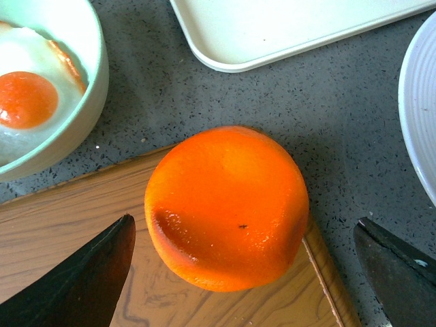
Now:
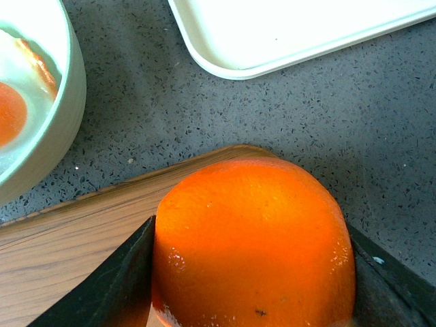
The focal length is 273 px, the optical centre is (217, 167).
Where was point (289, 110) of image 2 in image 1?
[276, 97]
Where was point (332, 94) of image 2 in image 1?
[312, 84]
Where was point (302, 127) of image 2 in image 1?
[288, 111]
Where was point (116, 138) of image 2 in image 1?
[130, 122]
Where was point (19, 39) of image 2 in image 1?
[50, 41]
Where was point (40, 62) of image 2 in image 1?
[68, 59]
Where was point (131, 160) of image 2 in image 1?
[143, 140]
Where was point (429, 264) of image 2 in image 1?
[396, 222]
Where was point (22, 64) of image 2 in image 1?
[54, 60]
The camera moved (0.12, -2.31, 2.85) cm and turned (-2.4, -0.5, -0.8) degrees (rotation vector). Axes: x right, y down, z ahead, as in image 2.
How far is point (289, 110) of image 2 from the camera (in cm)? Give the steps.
In image 1: (276, 97)
Lens distortion: small
With the camera's turn undone = (276, 97) rotated by (2.4, 0.5, 0.8) degrees = (280, 85)
Shift in y = 85 - 110 = -25 px
Pixels from centre = 85 - 167 = -82 px
Depth = (focal length * move down - pixels from centre * move ahead) / shift = (273 * (-2.31) - (-82) * 2.85) / (-25) = (-630.63 - (-233.7)) / (-25) = -396.93 / (-25) = 15.9 cm
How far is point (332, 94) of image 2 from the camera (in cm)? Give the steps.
In image 1: (312, 84)
Lens distortion: small
With the camera's turn undone = (312, 84) rotated by (2.4, 0.5, 0.8) degrees = (317, 72)
Shift in y = 72 - 94 = -22 px
Pixels from centre = 72 - 167 = -95 px
Depth = (focal length * move down - pixels from centre * move ahead) / shift = (273 * (-2.31) - (-95) * 2.85) / (-22) = (-630.63 - (-270.75)) / (-22) = -359.88 / (-22) = 16.4 cm
